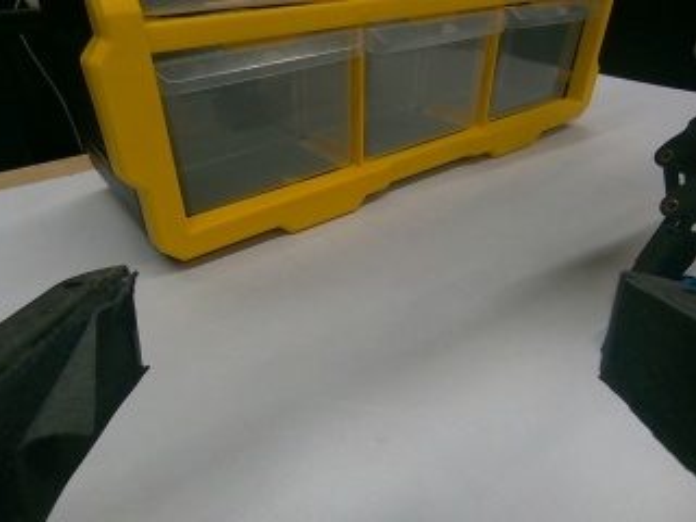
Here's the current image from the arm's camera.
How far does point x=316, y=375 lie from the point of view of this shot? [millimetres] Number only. 191
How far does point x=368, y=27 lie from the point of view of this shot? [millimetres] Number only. 261
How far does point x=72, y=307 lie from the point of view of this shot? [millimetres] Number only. 73
